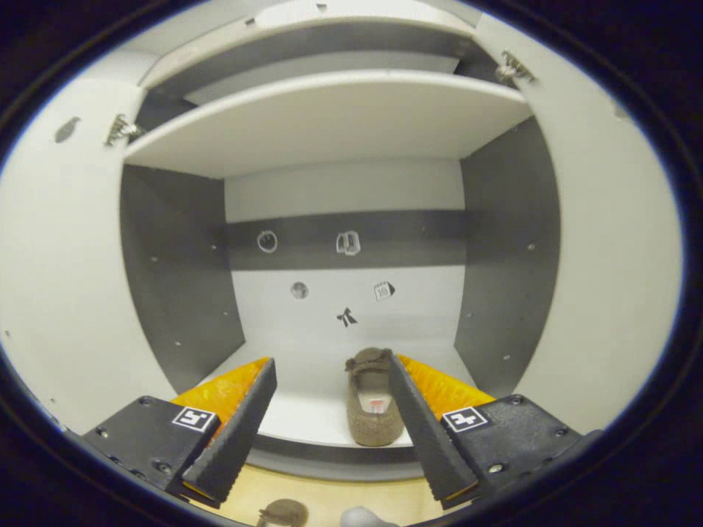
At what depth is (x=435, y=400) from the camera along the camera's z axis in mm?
87

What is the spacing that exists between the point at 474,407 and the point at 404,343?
0.44 m

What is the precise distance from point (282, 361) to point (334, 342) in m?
0.12

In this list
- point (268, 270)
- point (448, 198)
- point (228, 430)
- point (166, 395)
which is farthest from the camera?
point (268, 270)

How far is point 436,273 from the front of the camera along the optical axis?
452 mm

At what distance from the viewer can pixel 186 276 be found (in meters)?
0.33

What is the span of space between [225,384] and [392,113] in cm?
30.3

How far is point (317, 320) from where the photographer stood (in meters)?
0.49

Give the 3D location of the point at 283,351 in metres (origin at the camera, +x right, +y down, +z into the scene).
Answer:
(-0.150, 0.227, 0.480)

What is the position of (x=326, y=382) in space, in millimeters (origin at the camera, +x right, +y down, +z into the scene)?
(-41, 246, 376)

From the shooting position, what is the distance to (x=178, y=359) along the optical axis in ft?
0.90

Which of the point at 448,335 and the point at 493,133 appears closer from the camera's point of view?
the point at 493,133

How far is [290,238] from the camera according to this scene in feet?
1.52

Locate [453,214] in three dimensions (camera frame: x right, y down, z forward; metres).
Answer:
(0.204, -0.109, 0.425)

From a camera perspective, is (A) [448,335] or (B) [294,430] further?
(A) [448,335]

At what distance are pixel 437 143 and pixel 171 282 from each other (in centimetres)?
48.1

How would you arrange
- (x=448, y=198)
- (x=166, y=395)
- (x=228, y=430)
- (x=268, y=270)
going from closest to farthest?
(x=228, y=430), (x=166, y=395), (x=448, y=198), (x=268, y=270)

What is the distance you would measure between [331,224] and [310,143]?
7.67 inches

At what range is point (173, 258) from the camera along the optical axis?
296 mm

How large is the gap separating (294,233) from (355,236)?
0.12 metres

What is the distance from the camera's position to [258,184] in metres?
0.44

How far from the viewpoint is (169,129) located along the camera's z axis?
15.0 cm
